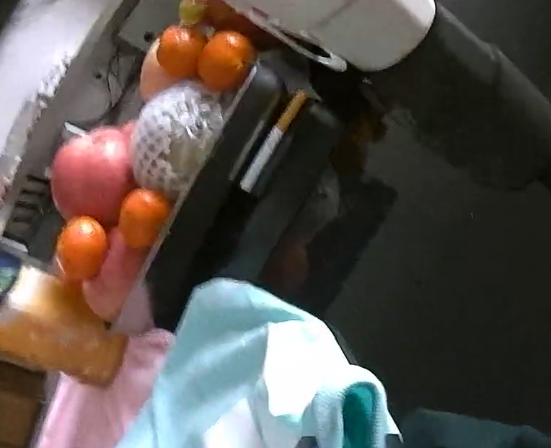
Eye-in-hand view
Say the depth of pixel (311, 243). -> The depth is 28.5 cm.
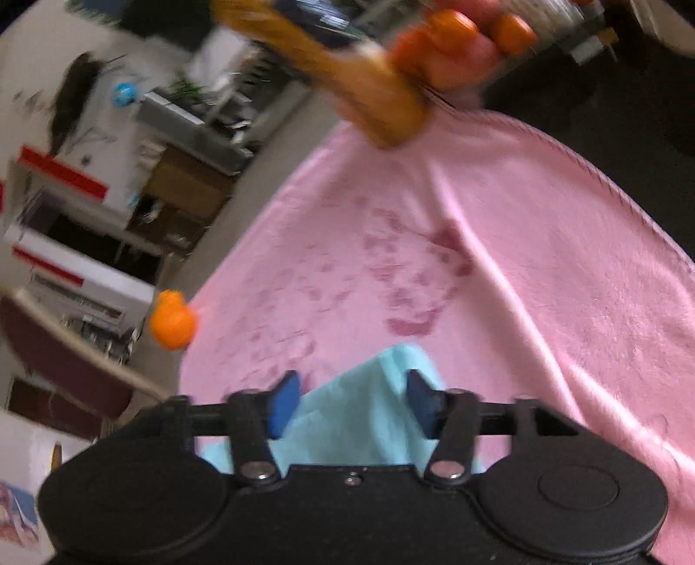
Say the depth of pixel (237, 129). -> The depth is 188.2 cm.
